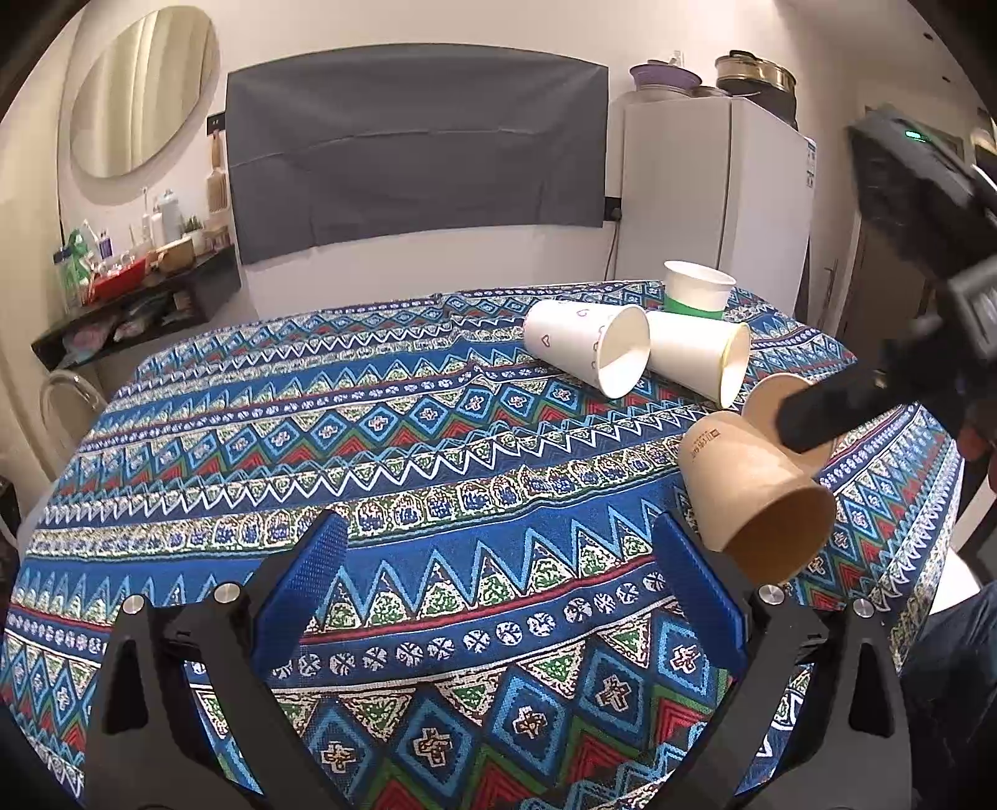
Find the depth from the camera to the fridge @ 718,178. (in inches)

It's 29.6 inches away.

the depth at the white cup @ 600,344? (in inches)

Its depth is about 10.0 inches.

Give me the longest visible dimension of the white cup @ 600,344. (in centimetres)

It measures roughly 10.6 centimetres.

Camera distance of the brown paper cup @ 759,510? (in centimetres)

I'd estimate 11.8 centimetres.

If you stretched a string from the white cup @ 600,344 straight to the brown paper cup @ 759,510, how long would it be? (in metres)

Roughly 0.161 metres in a straight line.

